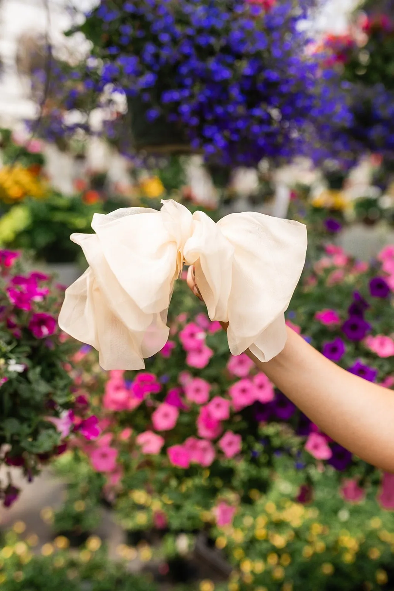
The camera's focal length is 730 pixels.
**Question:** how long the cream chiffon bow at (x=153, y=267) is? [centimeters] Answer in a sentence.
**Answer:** The span of the cream chiffon bow at (x=153, y=267) along its longest direction is 24.0 cm.

